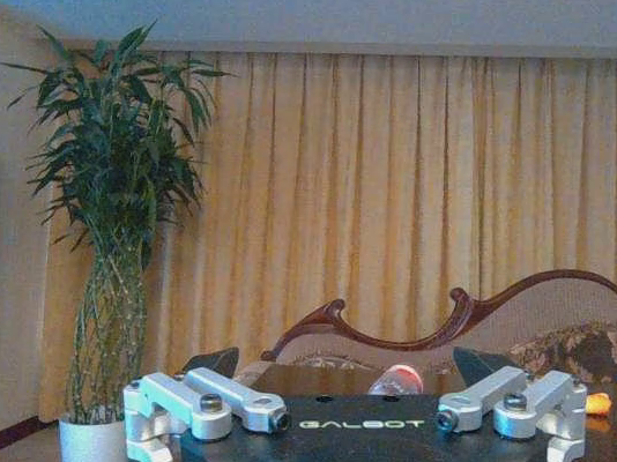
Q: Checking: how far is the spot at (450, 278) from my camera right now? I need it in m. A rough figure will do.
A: 2.58 metres
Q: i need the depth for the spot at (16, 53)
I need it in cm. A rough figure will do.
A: 256 centimetres
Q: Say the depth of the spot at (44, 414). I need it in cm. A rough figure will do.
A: 273 centimetres
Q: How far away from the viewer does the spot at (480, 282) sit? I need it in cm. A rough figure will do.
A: 261 centimetres
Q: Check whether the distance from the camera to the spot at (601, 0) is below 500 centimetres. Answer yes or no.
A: yes
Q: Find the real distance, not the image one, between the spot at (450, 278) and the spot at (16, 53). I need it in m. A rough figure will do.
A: 2.70 metres
